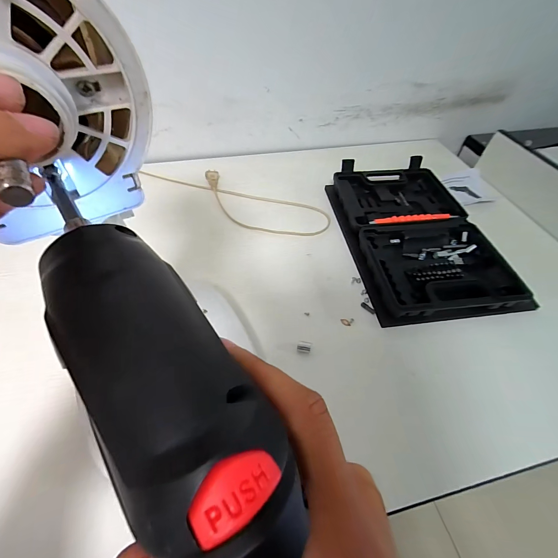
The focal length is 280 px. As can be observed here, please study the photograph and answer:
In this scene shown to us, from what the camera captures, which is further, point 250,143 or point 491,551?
point 491,551

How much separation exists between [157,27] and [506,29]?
67.3cm

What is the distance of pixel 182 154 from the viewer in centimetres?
65.5

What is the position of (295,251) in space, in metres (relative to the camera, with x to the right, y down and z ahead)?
(0.029, -0.047, 0.493)

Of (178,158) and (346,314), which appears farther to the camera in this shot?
(178,158)

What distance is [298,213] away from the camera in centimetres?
55.0

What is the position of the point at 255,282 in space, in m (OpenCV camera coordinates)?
(-0.038, 0.006, 0.451)

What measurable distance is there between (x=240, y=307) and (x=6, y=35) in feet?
1.139

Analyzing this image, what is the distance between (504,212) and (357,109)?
41.6cm

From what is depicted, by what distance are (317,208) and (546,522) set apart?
3.821 feet

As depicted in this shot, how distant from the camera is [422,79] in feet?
2.084

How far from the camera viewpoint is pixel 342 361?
1.234ft

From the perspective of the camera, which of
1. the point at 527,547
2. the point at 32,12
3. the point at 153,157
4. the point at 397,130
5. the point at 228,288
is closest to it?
the point at 32,12

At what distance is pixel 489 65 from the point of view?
62.4cm

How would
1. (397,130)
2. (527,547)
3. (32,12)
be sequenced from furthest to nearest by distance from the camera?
(527,547)
(397,130)
(32,12)

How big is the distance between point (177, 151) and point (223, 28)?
0.822 ft

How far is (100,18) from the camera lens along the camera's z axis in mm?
107

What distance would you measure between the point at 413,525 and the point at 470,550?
1.378ft

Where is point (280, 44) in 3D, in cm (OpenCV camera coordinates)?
(0.4, -46.5, 56.2)

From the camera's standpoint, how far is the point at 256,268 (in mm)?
468

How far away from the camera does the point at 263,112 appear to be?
64.3cm

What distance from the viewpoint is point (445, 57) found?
1.955 feet

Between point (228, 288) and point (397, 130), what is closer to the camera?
point (228, 288)
